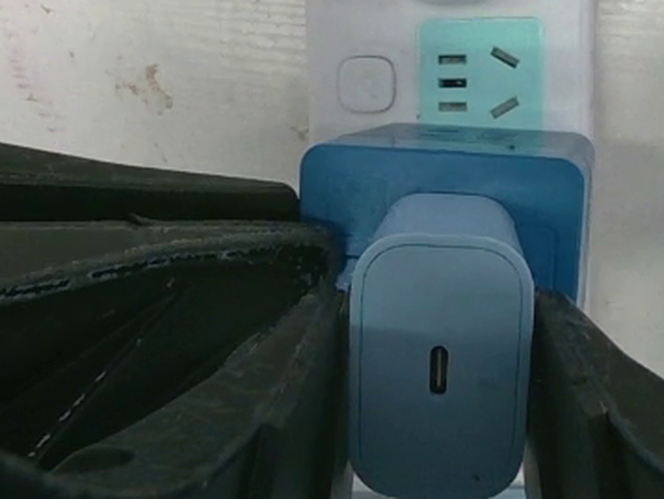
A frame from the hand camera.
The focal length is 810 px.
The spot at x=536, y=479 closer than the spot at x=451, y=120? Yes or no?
Yes

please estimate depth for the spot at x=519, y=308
117 mm

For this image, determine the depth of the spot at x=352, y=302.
123 mm

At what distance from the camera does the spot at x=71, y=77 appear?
286 mm

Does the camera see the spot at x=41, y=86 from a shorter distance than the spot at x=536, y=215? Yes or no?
No

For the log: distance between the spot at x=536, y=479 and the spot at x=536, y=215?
52 mm

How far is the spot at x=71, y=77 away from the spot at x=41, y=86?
12 mm

